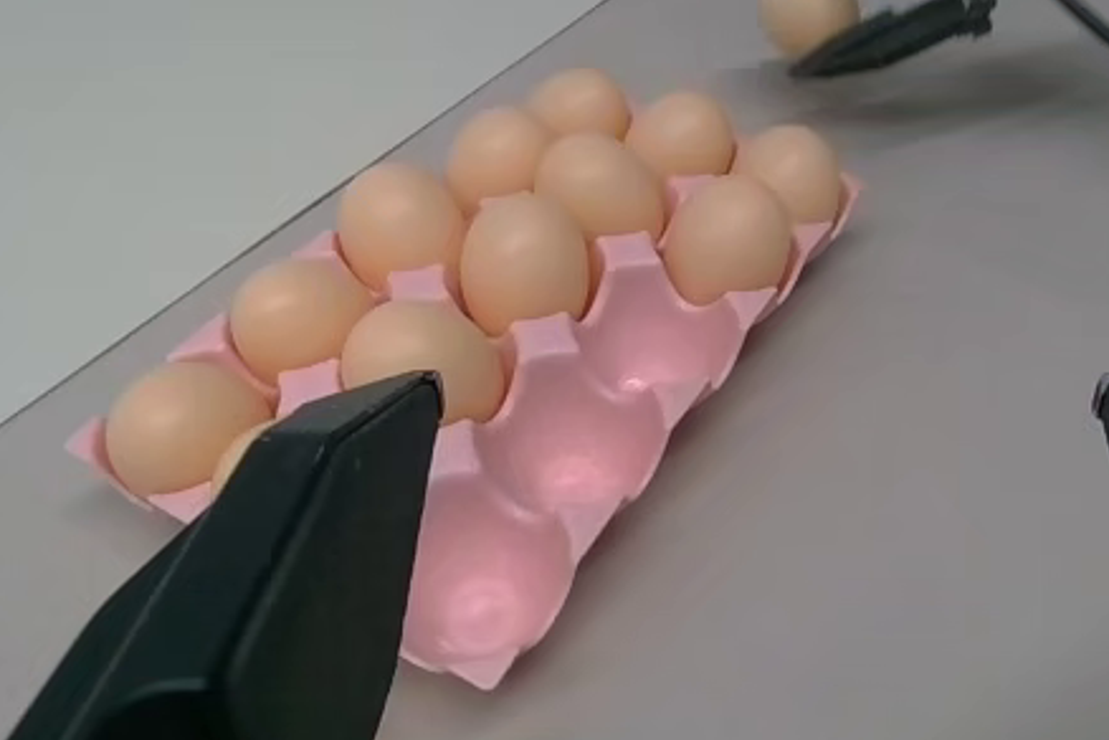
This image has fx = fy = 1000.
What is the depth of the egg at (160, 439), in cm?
23.2
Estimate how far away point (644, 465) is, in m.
0.258
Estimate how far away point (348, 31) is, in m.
0.491
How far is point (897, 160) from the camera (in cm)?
41.0
